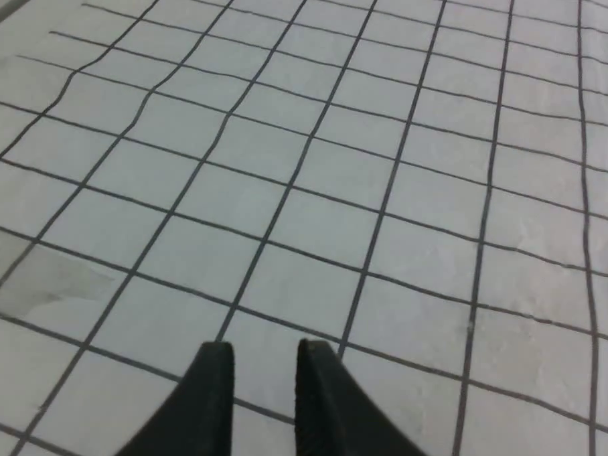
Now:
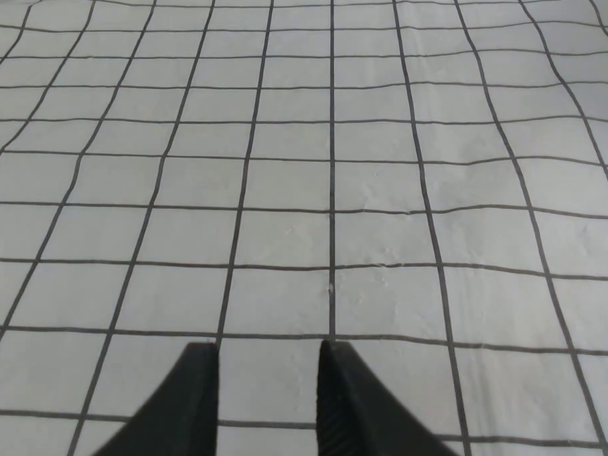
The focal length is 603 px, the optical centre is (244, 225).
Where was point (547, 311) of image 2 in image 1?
out of view
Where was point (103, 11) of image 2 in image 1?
out of view
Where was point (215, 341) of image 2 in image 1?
[340, 348]
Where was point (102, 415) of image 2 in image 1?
hidden
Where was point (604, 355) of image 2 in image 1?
out of view
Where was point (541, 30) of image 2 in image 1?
out of view
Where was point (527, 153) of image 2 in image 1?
out of view
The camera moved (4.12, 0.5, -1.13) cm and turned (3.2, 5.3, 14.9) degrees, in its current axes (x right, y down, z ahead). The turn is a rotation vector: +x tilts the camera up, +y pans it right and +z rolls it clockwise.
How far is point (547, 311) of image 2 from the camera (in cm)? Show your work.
Same point in image 1: out of view, so can't triangulate
Estimated depth ~ 25.7 cm
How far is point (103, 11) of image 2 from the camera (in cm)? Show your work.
Same point in image 1: out of view, so can't triangulate
Estimated depth ~ 49.4 cm
